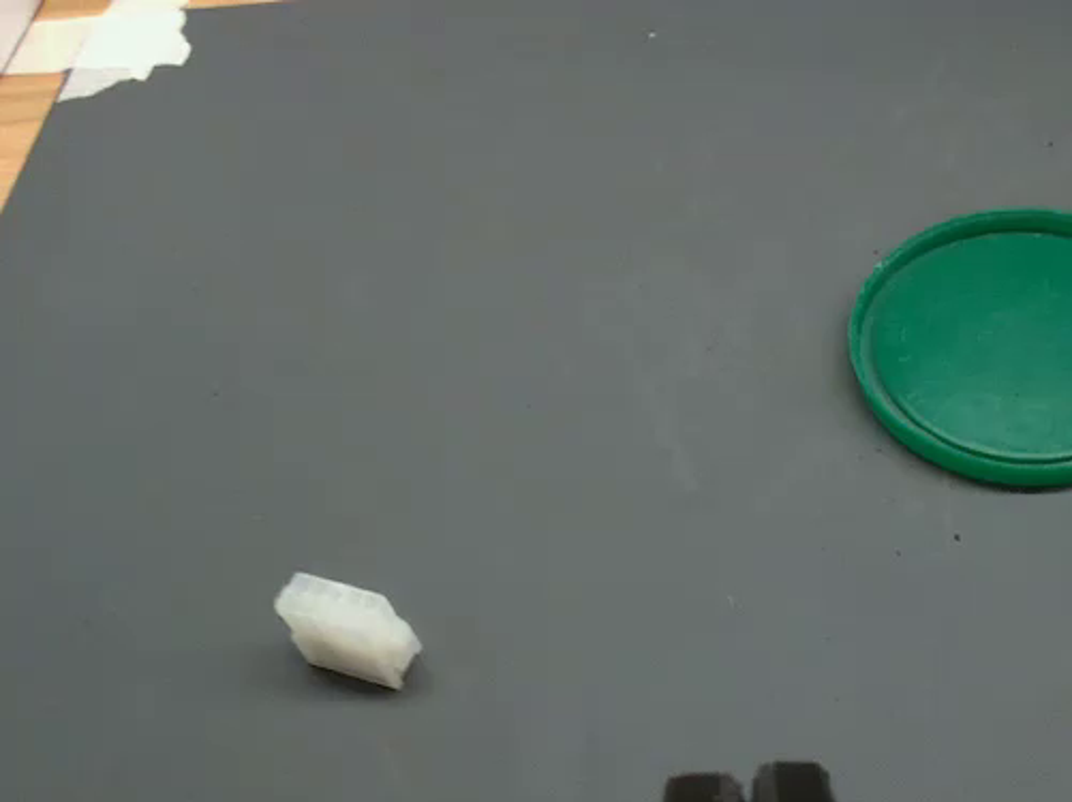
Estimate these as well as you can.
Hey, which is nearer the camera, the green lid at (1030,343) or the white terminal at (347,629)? The white terminal.
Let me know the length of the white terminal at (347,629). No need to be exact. Approximately 3 centimeters.
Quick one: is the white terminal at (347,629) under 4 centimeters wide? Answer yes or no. Yes.
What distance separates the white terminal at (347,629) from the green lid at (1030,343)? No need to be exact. Approximately 18 centimeters.
